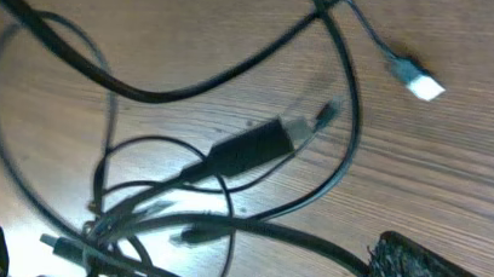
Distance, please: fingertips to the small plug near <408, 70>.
21.0 cm
